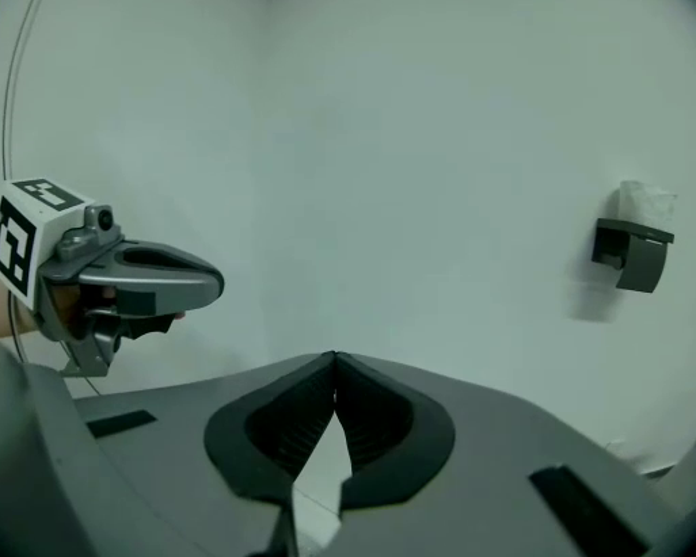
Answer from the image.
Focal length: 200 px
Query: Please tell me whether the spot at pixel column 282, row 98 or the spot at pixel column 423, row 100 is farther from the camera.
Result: The spot at pixel column 282, row 98
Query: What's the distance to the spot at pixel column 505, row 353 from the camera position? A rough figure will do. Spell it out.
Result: Four hundred fifty-four millimetres
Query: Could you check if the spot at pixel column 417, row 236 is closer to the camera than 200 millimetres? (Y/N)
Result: N
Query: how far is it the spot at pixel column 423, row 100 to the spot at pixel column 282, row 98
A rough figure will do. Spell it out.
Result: Four hundred seventy-four millimetres
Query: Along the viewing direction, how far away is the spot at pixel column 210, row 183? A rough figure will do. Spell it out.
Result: Five hundred twenty-two millimetres
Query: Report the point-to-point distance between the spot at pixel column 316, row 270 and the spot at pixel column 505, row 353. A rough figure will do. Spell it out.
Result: Five hundred eighty-seven millimetres
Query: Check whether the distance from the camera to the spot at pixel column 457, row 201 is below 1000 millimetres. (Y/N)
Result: Y
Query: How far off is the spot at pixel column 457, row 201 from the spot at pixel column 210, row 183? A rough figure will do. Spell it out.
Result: Six hundred ninety-nine millimetres
